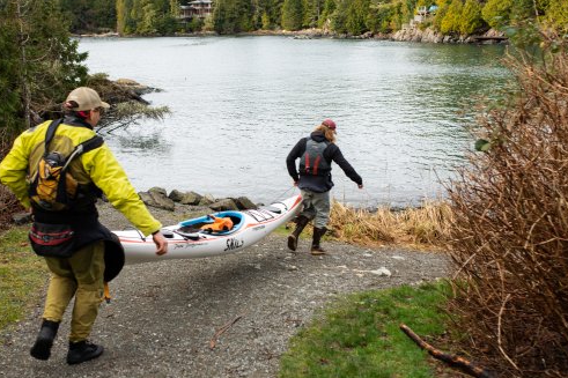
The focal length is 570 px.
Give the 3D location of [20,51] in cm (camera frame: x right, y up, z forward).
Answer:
(-871, 454, 1867)

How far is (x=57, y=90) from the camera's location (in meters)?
25.7

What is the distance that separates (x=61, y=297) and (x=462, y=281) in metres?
4.14

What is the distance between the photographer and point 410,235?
1352 cm

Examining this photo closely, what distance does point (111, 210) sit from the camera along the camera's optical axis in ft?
47.6

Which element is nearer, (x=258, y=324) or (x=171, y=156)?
(x=258, y=324)

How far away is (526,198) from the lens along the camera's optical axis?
459 centimetres

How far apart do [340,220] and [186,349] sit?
847 cm

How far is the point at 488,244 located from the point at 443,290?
2840mm

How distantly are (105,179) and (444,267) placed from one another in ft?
22.2

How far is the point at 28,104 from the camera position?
17.7 m

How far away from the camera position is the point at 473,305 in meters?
5.51

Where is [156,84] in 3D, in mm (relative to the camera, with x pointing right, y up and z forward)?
(-11963, 9779, 53598)

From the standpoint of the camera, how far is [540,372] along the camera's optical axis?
4919 millimetres

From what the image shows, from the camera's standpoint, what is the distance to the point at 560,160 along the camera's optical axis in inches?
176

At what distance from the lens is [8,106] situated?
16.4 meters

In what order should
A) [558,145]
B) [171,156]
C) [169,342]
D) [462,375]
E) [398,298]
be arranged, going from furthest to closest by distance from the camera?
[171,156]
[398,298]
[169,342]
[462,375]
[558,145]

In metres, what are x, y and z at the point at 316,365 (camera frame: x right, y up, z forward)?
(0.33, -1.79, 5.79)

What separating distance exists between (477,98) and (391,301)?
9.32 ft

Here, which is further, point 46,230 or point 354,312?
point 354,312

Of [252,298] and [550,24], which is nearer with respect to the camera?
[550,24]

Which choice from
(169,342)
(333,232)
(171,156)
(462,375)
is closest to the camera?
(462,375)

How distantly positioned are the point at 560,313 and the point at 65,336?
4969 millimetres
